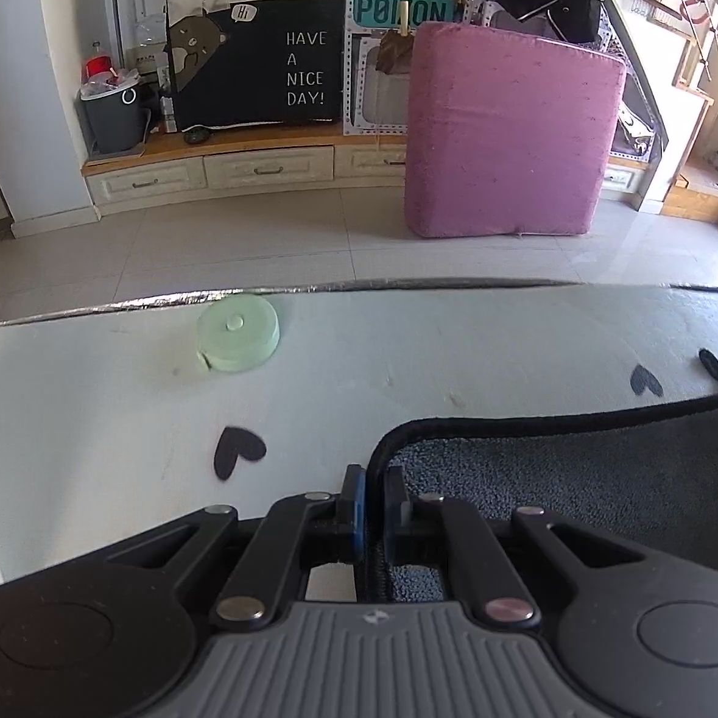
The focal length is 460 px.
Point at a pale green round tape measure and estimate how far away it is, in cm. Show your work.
Pixel: (237, 336)
Edges: (195, 340), (280, 326)
Apparent size = √((280 - 195)² + (340 - 326)²) = 86 px
Actual size ≈ 5.0 cm
Depth = focal length · actual size / apparent size = 460 · 5.0 / 86 = 26.7 cm
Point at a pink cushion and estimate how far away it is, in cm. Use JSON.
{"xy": [510, 128], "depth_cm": 124.5}
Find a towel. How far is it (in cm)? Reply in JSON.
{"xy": [620, 487], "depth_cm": 20.7}
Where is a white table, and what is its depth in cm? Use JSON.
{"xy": [72, 414], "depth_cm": 22.3}
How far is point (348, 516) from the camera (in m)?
0.10
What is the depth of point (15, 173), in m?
1.25
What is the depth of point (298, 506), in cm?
9.8
